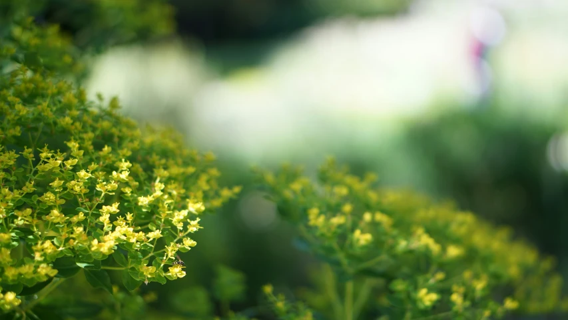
Q: i need the depth for the plant stem at (44, 293)
Options: 47 inches | 32 inches
A: 32 inches
